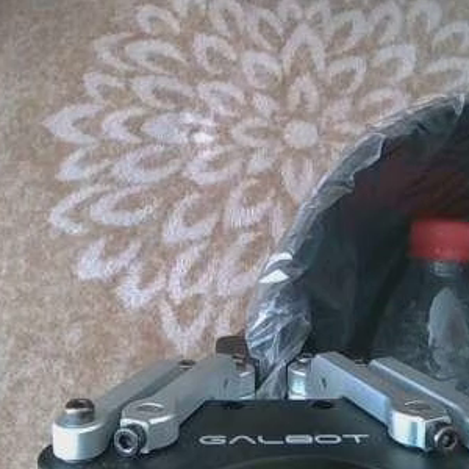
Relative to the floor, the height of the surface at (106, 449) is 32.9 centimeters.
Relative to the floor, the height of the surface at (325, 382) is 30.2 centimeters.
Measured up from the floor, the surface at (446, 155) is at 27.8 centimeters.
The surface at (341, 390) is 30.8 centimeters above the floor.
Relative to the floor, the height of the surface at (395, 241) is 24.1 centimeters.
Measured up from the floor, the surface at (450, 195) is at 25.7 centimeters.
